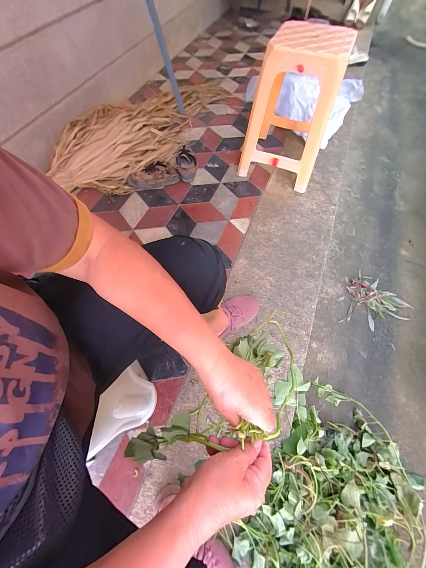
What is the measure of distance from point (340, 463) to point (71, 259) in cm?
90.4

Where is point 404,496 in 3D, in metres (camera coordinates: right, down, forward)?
(0.576, 0.639, 0.649)

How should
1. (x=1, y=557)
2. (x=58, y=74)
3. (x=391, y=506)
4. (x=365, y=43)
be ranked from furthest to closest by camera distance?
(x=365, y=43) → (x=58, y=74) → (x=391, y=506) → (x=1, y=557)

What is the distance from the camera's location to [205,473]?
0.234m

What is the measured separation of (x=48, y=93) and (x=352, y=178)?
1547 mm

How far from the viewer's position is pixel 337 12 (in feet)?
5.009

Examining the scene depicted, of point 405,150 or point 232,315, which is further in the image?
point 405,150

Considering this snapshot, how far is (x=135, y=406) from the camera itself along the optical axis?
55.6 centimetres

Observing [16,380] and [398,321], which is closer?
[16,380]

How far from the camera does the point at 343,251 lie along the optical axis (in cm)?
107.7

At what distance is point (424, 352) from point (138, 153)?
1539 millimetres

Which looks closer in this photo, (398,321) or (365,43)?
(398,321)

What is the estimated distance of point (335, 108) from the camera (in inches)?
44.14

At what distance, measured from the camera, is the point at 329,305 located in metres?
0.981

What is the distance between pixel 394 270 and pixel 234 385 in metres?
1.156

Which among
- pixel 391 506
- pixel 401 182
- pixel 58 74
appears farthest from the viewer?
pixel 401 182

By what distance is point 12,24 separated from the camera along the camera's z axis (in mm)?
753

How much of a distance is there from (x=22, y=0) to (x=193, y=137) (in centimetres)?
72.0

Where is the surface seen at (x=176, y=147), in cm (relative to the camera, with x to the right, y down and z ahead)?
(-19.4, -72.3, 114.9)

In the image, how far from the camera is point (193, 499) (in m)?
0.218

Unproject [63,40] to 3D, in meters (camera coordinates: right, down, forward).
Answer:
(-0.625, -1.013, 0.900)

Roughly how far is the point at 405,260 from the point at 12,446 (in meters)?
1.427

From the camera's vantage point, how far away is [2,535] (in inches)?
7.32
